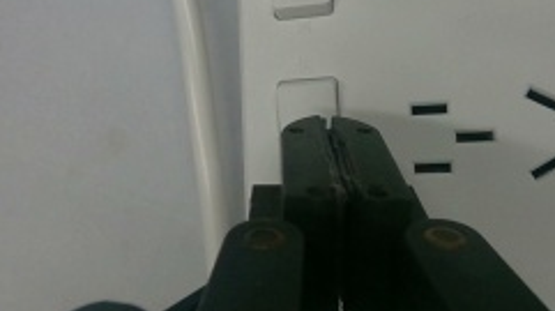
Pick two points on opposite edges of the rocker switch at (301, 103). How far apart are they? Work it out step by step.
Actual size ≈ 1.4 cm
Edge pixels: (278, 105), (337, 100)
Size in the image = √((337 − 278)² + (105 − 100)²) = 59 px
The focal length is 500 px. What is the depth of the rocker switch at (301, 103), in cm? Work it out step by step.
Distance from the camera = focal length × actual size ÷ size in the image = 500 × 1.4 ÷ 59 = 11.9 cm
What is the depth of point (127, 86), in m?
0.156
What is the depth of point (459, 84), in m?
0.108
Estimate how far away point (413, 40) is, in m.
0.110
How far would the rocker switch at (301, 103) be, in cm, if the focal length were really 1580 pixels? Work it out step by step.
Distance from the camera = focal length × actual size ÷ size in the image = 1580 × 1.4 ÷ 59 = 37.5 cm
